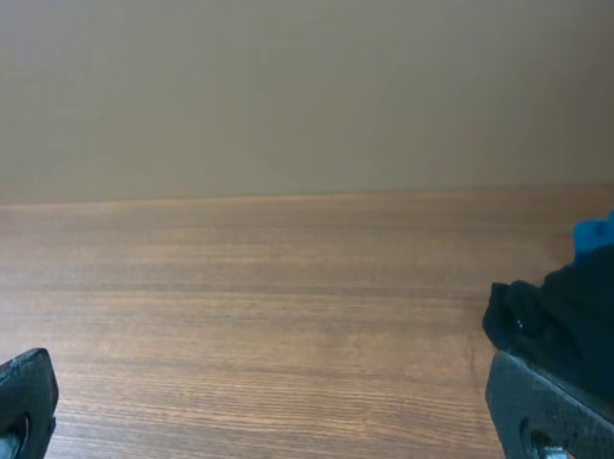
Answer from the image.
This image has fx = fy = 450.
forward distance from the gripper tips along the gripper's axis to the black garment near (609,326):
18.1 cm
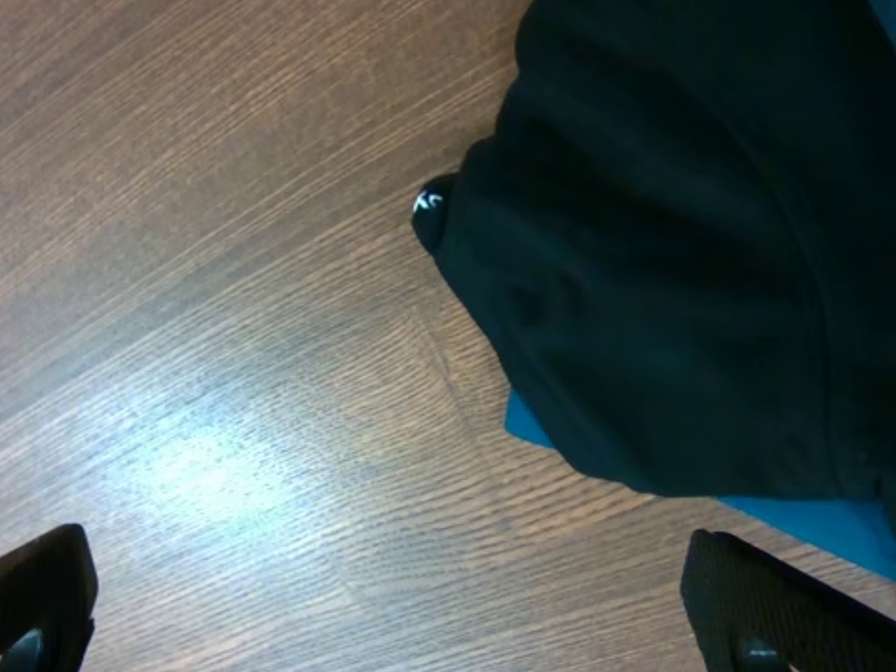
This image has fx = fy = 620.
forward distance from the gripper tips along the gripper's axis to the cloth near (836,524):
8.0 cm
